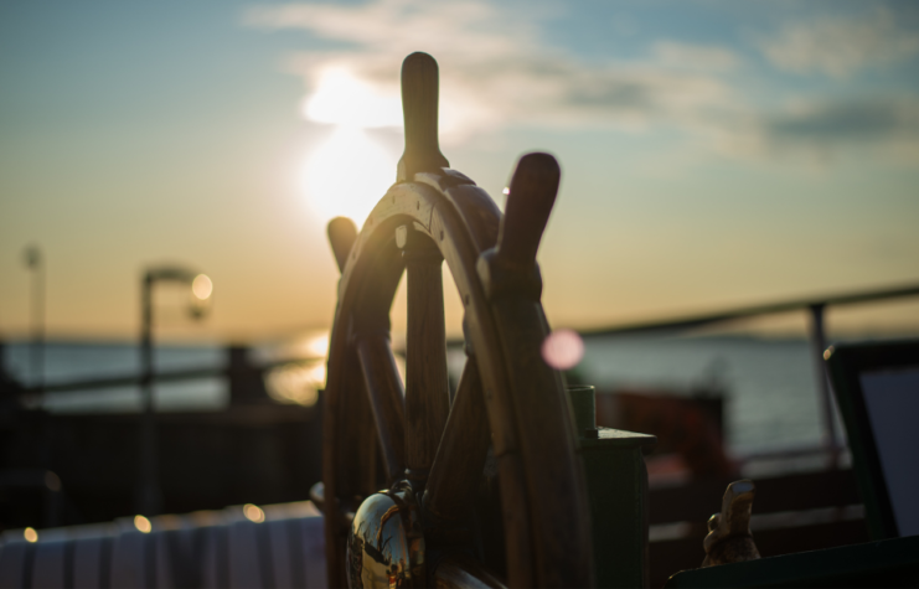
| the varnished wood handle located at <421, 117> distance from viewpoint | 6 feet |
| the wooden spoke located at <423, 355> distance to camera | 6 feet |
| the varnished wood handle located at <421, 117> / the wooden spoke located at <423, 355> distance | 1 foot |
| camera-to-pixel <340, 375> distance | 6 feet |
